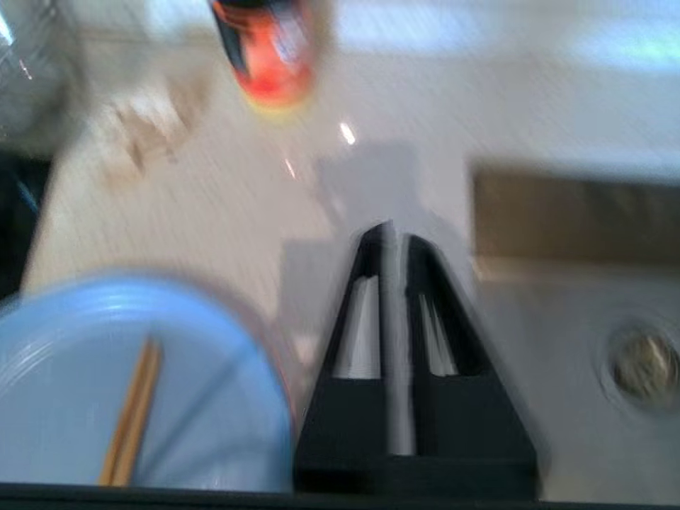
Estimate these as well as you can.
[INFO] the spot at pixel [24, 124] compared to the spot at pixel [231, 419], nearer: The spot at pixel [231, 419]
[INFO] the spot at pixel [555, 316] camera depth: 20 in
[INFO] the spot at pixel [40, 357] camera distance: 11 in
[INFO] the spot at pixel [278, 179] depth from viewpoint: 13 in
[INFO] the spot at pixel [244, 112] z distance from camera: 14 in
